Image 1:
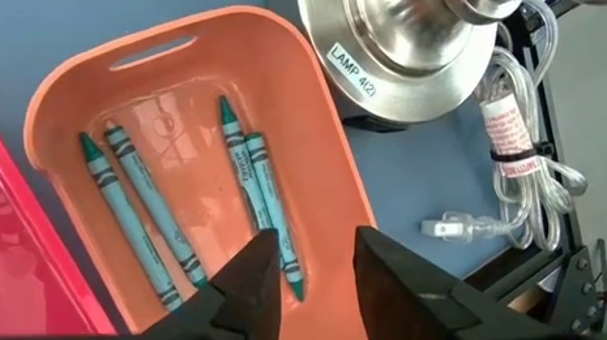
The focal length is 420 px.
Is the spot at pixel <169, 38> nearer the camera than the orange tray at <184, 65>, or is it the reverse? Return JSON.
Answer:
{"answer": "spot at pixel <169, 38>"}
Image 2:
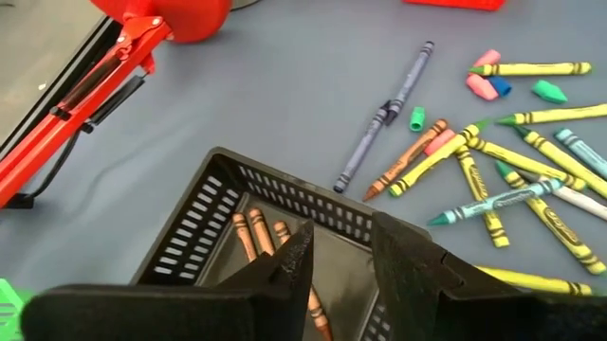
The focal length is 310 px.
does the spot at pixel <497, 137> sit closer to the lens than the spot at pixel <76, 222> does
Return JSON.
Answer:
{"answer": true}
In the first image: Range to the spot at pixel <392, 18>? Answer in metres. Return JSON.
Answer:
{"answer_m": 0.196}
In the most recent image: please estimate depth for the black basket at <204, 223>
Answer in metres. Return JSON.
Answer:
{"answer_m": 0.224}
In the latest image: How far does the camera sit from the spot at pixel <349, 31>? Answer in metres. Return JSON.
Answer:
{"answer_m": 0.302}
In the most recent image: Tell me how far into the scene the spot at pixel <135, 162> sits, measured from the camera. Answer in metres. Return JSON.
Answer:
{"answer_m": 0.291}
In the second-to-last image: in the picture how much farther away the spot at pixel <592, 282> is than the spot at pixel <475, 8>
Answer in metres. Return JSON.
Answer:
{"answer_m": 0.156}
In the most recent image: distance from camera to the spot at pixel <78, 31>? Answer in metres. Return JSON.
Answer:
{"answer_m": 0.373}
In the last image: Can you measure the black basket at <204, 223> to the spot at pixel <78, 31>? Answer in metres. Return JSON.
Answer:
{"answer_m": 0.331}
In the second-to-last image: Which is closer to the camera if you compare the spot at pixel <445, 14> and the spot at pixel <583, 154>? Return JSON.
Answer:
{"answer": "spot at pixel <445, 14>"}
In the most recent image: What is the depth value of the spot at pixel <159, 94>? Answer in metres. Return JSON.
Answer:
{"answer_m": 0.316}
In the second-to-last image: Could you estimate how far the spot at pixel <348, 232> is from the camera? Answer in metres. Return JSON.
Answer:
{"answer_m": 0.193}
